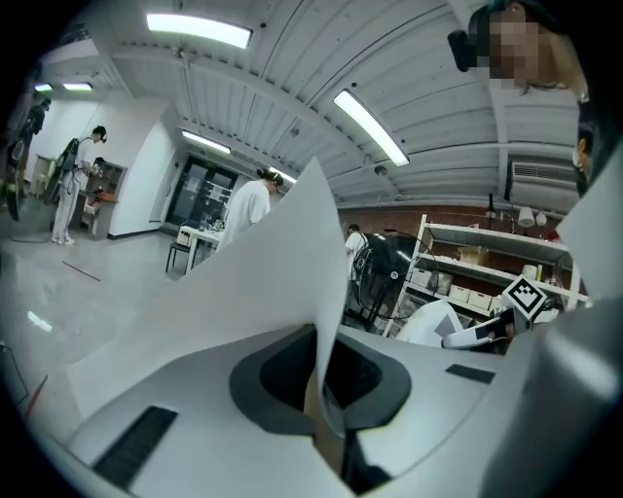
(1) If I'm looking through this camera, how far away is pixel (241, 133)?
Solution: 2.53 meters
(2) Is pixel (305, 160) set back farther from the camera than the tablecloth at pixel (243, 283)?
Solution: yep
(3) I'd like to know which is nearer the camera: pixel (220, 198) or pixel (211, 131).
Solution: pixel (211, 131)
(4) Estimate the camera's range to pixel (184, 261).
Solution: 2.18 meters
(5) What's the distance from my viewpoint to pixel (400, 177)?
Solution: 2.41 meters
